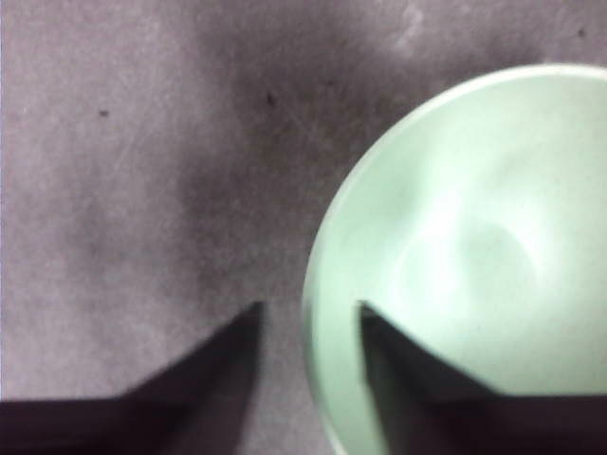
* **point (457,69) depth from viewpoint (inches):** 7.9
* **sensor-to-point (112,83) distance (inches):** 7.9
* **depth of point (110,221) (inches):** 7.8
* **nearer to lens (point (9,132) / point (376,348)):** point (376,348)
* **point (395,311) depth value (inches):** 7.3
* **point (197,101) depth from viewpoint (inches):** 7.9
